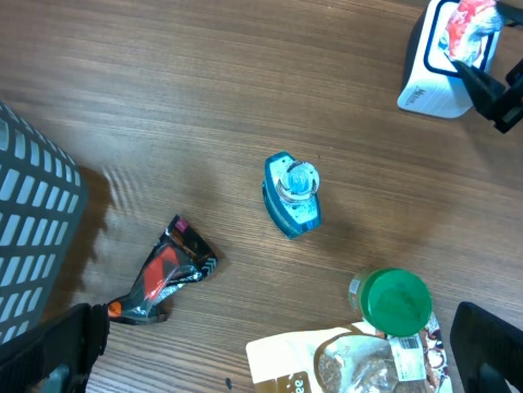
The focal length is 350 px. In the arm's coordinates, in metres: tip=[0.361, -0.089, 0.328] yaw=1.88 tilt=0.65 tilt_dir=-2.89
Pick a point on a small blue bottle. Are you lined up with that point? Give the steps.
Small blue bottle: at (291, 181)
Going straight down, the gripper lands at: (263, 278)
Gap right in the image ≈ 0.019 m
Gap up in the image ≈ 0.078 m
Image right, in the arm's axes = (cos(yaw), sin(yaw)) = (cos(1.88), sin(1.88)) = (-0.304, 0.953)
Image up, in the arm's axes = (-sin(yaw), cos(yaw)) = (-0.953, -0.304)
Move = gap right × image right + gap up × image up = 0.019 × (-0.304, 0.953) + 0.078 × (-0.953, -0.304) = (-0.080, -0.006) m
Goal = tip + move = (0.361, -0.089) + (-0.080, -0.006) = (0.281, -0.095) m
Length of the move = √((-0.080)² + (-0.006)²) = 0.080 m
Lined up (within 0.02 m)? 0.080 ≥ 0.02, so no
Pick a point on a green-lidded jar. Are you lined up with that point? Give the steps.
Green-lidded jar: at (390, 299)
Going straight down, the gripper lands at: (263, 278)
Gap right in the image ≈ 0.125 m
Gap up in the image ≈ -0.018 m
Image right, in the arm's axes = (cos(yaw), sin(yaw)) = (cos(1.88), sin(1.88)) = (-0.304, 0.953)
Image up, in the arm's axes = (-sin(yaw), cos(yaw)) = (-0.953, -0.304)
Move = gap right × image right + gap up × image up = 0.125 × (-0.304, 0.953) + (-0.018) × (-0.953, -0.304) = (-0.021, 0.125) m
Goal = tip + move = (0.361, -0.089) + (-0.021, 0.125) = (0.340, 0.036) m
Length of the move = √((-0.021)² + 0.125²) = 0.127 m
Lined up (within 0.02 m)? 0.127 ≥ 0.02, so no
